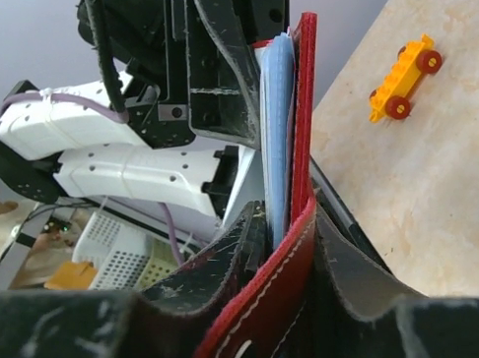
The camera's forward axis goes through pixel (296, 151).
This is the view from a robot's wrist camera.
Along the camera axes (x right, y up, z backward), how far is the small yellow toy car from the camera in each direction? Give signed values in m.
[0.144, 0.108, -0.497]
